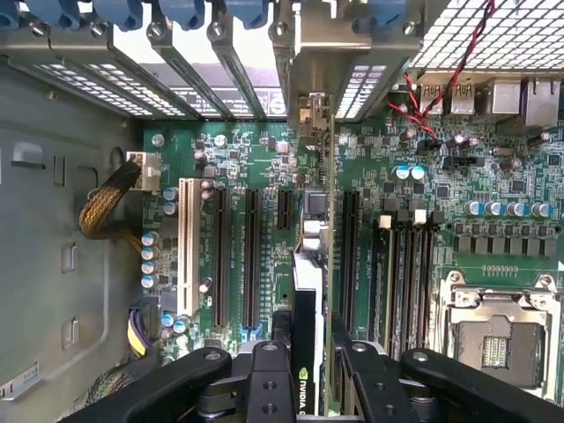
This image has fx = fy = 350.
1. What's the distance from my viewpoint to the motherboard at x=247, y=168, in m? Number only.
0.222
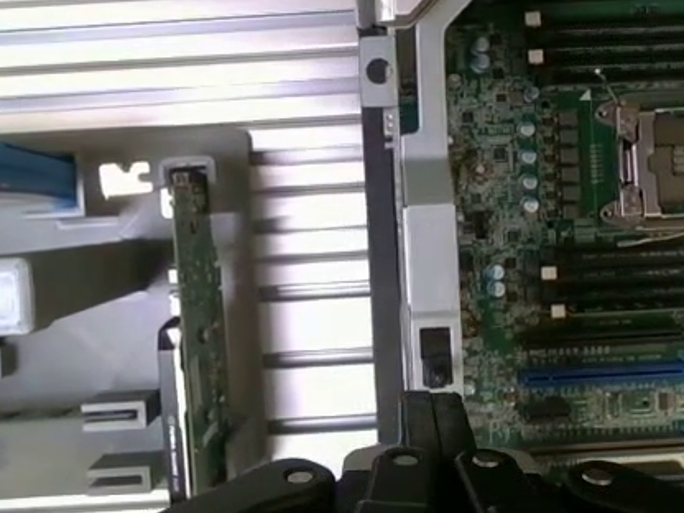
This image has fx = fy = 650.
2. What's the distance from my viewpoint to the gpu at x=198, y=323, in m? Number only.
0.328
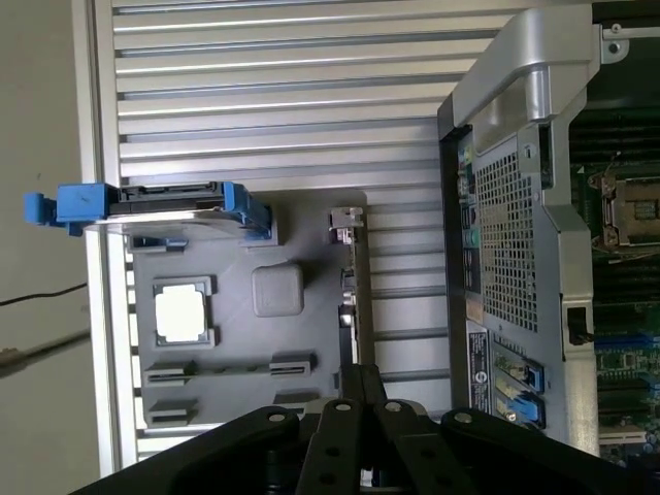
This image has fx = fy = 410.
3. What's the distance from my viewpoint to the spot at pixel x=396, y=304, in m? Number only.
0.382
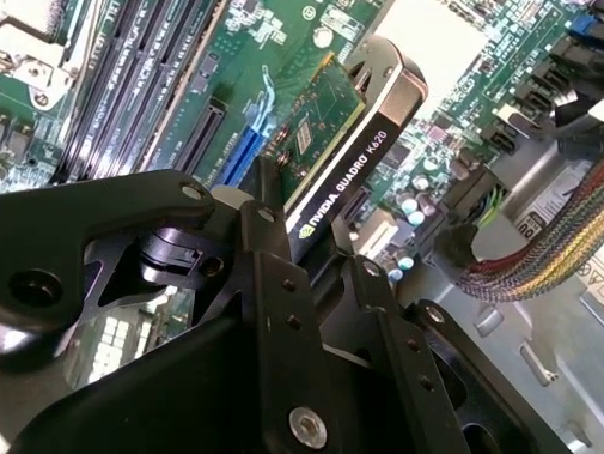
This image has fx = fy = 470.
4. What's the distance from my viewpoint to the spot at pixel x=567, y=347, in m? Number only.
0.185
